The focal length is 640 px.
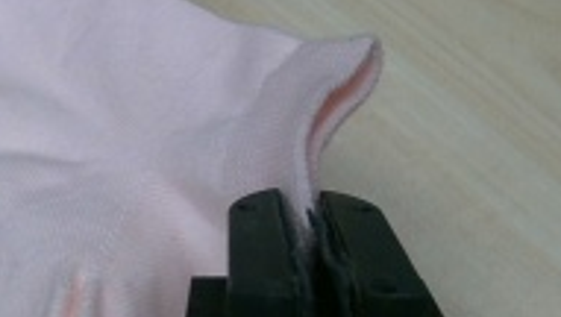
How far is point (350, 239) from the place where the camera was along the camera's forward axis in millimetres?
84

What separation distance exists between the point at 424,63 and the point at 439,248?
66 mm

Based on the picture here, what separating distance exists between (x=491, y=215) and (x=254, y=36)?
3.94 inches

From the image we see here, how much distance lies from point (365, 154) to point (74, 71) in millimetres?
97

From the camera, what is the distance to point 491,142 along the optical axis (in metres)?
0.204

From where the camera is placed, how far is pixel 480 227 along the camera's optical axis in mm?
190

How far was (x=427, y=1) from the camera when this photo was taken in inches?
9.11

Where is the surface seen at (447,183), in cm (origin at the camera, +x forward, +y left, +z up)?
(19.8, -5.1, -0.8)

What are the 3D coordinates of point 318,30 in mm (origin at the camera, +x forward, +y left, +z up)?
(227, -13, 44)

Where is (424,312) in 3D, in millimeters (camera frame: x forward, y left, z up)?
(72, -16, -17)

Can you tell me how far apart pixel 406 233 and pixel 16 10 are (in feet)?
0.400

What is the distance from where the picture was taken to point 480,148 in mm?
203

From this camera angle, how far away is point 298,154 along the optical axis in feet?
0.346

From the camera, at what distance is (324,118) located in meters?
0.112

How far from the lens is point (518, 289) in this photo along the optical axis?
181mm

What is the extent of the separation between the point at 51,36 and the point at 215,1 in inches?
3.87

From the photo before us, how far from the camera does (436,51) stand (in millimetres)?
221
